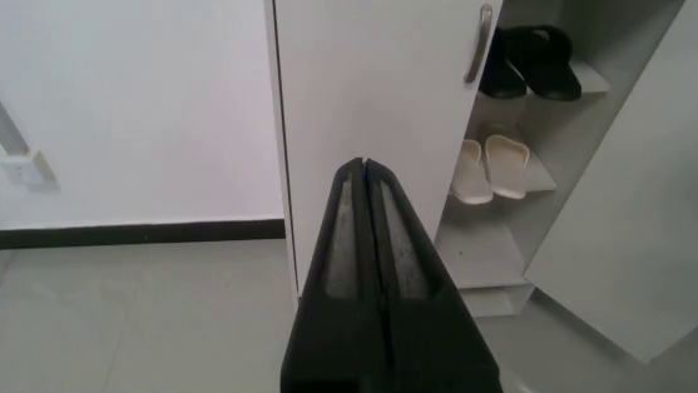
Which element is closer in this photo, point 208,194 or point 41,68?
point 41,68

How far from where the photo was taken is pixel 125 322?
3.368 ft

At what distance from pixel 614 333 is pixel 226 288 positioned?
0.90m

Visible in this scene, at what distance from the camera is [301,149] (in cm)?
61.9

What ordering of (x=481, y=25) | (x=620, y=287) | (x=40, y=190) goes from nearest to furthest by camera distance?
1. (x=481, y=25)
2. (x=620, y=287)
3. (x=40, y=190)

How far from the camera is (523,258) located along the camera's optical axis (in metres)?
1.02

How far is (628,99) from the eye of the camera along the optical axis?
2.155 feet

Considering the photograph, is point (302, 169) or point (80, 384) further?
point (80, 384)

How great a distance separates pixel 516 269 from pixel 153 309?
0.92 m

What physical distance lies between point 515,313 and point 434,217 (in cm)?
49.8

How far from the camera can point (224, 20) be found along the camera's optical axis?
77.6 centimetres

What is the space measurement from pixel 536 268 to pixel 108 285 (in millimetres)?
1086

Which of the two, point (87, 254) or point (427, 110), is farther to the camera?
point (87, 254)

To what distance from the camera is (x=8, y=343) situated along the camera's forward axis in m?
0.98

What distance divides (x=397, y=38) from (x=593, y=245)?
1.914ft

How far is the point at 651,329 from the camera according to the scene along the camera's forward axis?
2.565ft

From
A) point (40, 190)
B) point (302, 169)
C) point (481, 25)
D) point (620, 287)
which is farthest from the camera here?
point (40, 190)

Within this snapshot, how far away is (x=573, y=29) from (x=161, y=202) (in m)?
1.04

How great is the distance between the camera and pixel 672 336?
2.460ft

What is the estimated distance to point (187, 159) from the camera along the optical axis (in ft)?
3.27

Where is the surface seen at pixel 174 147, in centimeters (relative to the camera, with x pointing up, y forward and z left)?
(11.9, 96.9, 41.9)

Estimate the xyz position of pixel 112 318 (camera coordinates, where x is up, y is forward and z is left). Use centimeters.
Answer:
(-31.4, 103.2, 61.0)

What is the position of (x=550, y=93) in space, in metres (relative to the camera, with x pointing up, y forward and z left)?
(0.166, 0.668, -0.321)
